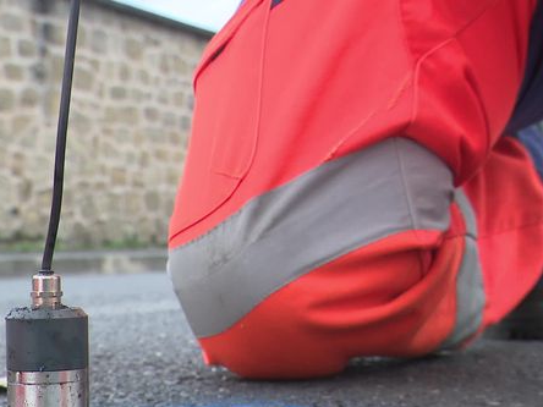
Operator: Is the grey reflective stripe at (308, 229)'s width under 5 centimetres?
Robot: no
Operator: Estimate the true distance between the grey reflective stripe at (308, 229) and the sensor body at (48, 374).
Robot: 26.0 centimetres
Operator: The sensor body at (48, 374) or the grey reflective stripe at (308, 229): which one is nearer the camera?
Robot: the sensor body
